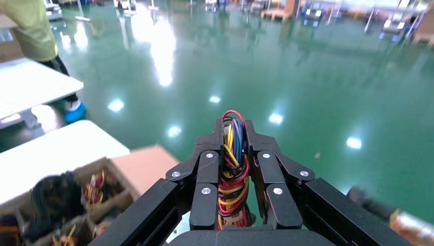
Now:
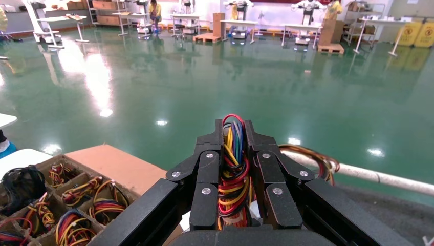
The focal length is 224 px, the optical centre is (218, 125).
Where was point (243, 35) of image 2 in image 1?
[318, 14]
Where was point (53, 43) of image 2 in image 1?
[128, 9]
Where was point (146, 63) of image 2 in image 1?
[209, 36]
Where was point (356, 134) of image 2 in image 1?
out of view
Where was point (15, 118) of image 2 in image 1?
[82, 85]
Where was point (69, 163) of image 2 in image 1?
[113, 172]
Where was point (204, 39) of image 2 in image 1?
[274, 16]
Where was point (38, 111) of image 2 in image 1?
[106, 75]
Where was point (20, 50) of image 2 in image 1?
[101, 13]
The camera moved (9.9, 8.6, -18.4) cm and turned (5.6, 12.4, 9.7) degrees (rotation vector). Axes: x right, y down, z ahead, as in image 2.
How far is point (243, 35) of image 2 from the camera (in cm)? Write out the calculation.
Same point in image 1: (318, 14)
Lens distortion: small
With the camera's turn undone = (318, 14) rotated by (-5.6, -12.4, -9.7) degrees = (246, 36)
Parallax in x = 246 - 243 = 3 px, too small to triangulate
Depth by eye ≈ 684.8 cm
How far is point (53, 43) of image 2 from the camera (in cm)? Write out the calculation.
Same point in image 1: (128, 9)
Lens distortion: small
With the camera's turn undone = (128, 9) rotated by (-5.6, -12.4, -9.7) degrees = (52, 45)
Parallax in y = 45 - 43 = 2 px, too small to triangulate
Depth by eye ≈ 556.5 cm
